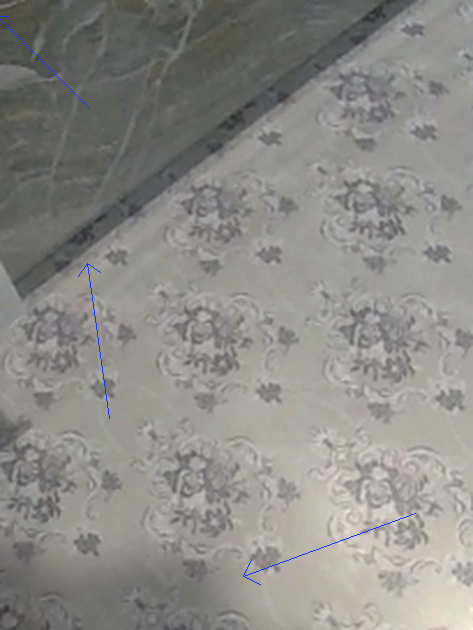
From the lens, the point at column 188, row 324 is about nineteen inches away.
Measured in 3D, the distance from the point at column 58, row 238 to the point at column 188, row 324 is three inches.
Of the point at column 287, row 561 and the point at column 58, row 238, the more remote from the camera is the point at column 58, row 238.
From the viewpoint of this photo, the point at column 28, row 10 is sixteen inches away.
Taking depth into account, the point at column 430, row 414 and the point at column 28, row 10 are ten inches apart.
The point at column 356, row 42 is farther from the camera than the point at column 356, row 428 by six inches.
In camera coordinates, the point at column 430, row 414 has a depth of seventeen inches.
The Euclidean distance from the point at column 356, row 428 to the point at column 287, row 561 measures three inches.
